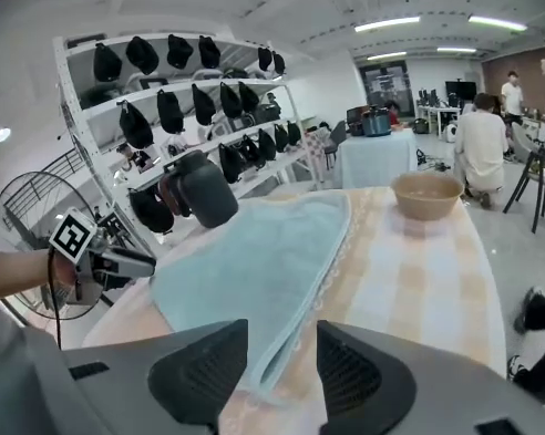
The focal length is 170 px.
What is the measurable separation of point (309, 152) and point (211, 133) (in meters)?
1.318

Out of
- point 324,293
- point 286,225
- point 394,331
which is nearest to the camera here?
point 394,331

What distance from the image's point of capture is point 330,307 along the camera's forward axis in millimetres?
159

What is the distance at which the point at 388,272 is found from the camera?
6.46 inches

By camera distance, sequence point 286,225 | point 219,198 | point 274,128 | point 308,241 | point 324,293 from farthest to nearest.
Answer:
point 274,128
point 219,198
point 286,225
point 308,241
point 324,293

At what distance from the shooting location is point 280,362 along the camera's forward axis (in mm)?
122

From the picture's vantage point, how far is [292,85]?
4541 mm

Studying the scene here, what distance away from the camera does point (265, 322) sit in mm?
165

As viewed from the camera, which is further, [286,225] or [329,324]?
[286,225]

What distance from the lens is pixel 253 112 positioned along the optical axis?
1521 mm

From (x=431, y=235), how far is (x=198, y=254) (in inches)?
17.73

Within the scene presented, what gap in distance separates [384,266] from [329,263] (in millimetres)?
71

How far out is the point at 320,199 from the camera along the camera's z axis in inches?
14.42

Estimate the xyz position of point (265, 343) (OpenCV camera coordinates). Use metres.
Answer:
(-0.009, 0.129, 0.142)

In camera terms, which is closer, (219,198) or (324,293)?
(324,293)

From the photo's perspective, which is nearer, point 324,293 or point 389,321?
point 389,321

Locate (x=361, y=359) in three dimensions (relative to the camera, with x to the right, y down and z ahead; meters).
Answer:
(0.039, 0.062, 0.052)

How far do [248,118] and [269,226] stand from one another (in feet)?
5.025

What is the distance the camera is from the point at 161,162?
0.799m

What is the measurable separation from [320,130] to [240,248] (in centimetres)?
273.3

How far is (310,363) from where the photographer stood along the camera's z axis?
11.5 centimetres

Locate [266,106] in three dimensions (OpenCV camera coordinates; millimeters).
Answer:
(-74, -1228, 1707)

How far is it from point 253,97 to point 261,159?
0.515 meters
